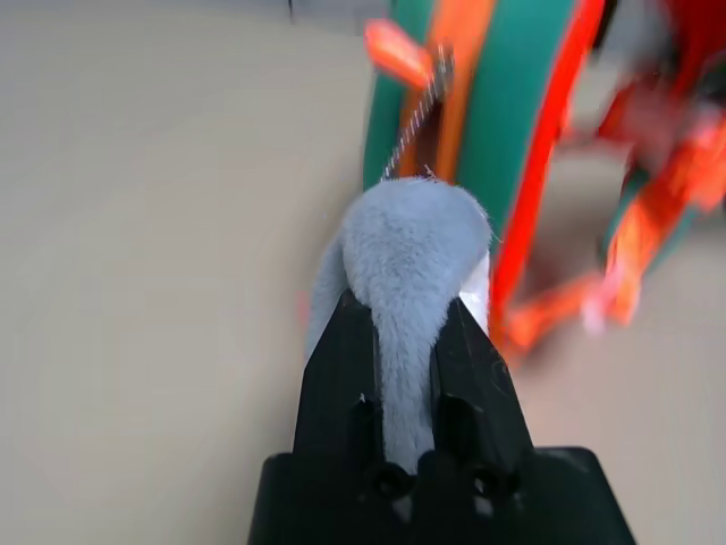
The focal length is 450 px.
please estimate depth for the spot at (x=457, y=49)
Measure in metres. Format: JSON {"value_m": 0.194}
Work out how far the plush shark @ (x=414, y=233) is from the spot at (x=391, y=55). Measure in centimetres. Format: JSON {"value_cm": 10.9}
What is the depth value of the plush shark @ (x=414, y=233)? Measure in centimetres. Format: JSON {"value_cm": 12.8}
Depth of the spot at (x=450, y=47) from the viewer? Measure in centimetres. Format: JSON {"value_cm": 19.5}
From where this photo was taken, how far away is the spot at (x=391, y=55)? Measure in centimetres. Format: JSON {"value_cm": 19.8}
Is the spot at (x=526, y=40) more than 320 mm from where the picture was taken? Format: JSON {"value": false}
